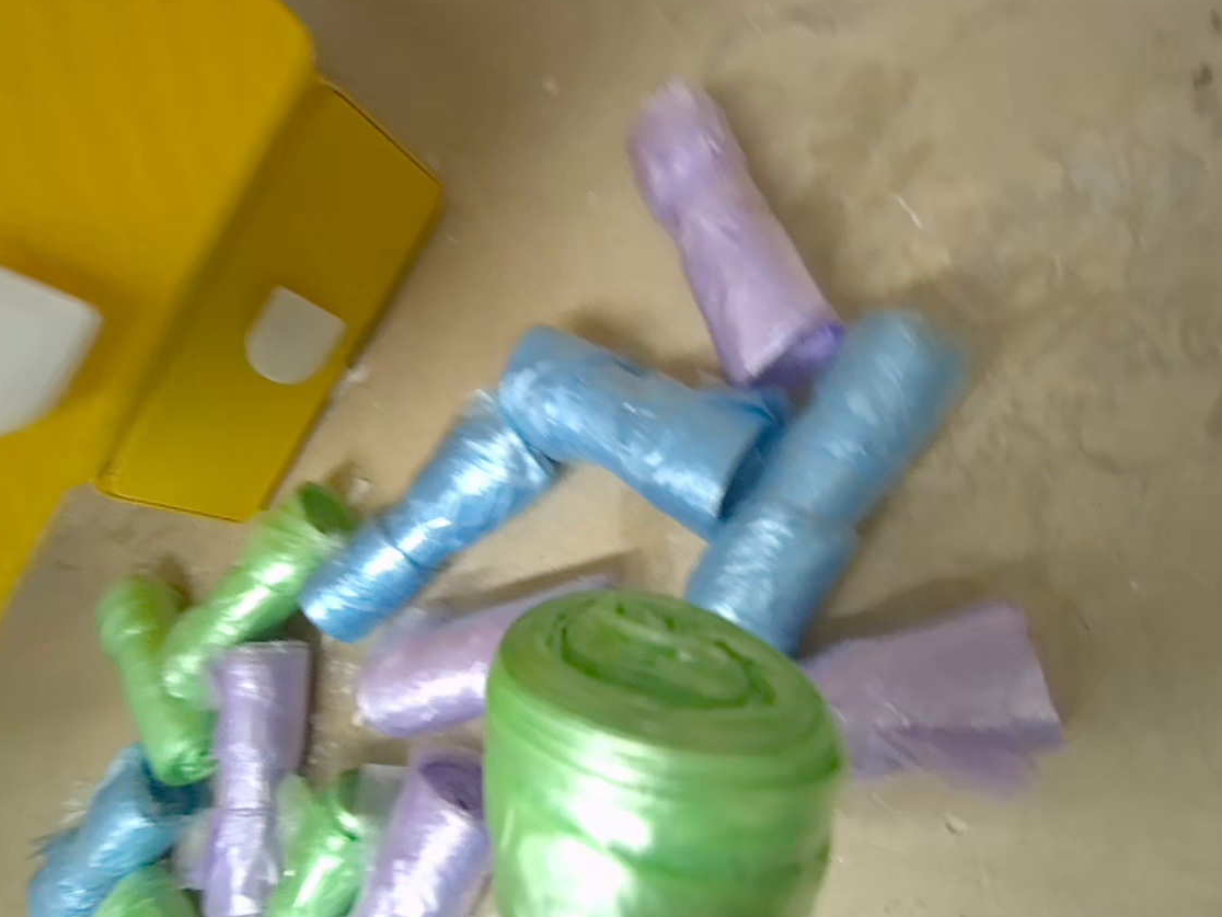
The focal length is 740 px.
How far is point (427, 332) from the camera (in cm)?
34.6
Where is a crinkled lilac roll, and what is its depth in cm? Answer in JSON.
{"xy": [770, 317], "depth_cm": 22.6}
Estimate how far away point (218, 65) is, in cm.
15.6
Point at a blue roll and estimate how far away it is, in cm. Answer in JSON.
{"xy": [602, 413], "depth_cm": 24.7}
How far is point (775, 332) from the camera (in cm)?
22.5
